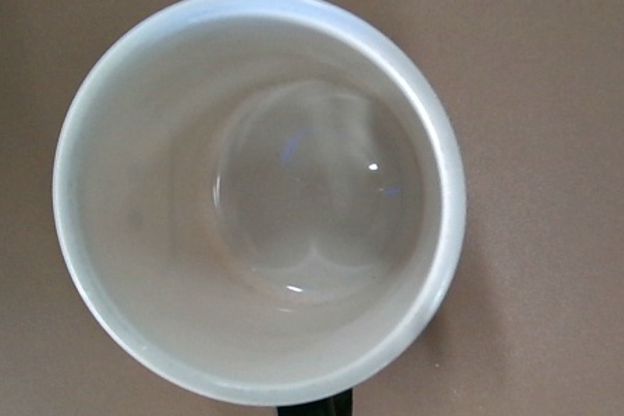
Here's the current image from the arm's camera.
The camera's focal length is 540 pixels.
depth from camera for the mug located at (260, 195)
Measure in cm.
About 20.8 cm from the camera.

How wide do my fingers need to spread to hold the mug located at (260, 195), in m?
About 0.095 m, judging by the image.

